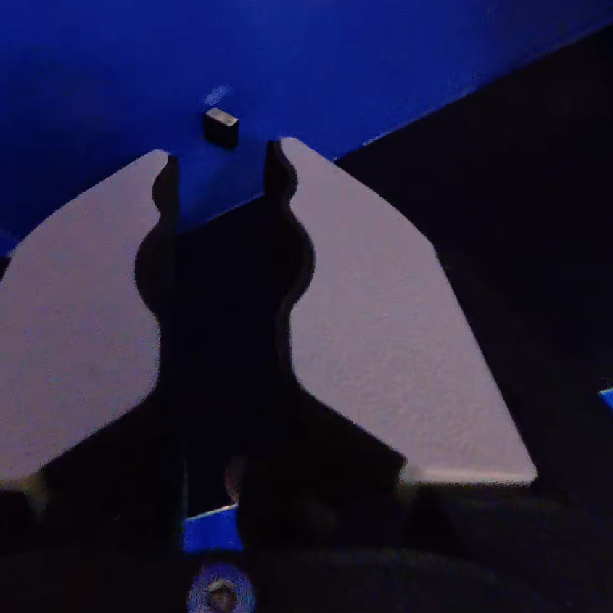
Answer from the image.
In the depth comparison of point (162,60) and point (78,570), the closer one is point (78,570).
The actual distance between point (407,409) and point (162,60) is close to 8.9 centimeters.
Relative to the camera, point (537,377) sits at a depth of 8.1 centimeters.
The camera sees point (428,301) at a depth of 8.9 centimeters.
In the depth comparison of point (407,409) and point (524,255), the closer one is point (407,409).
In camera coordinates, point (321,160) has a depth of 11.5 centimeters.
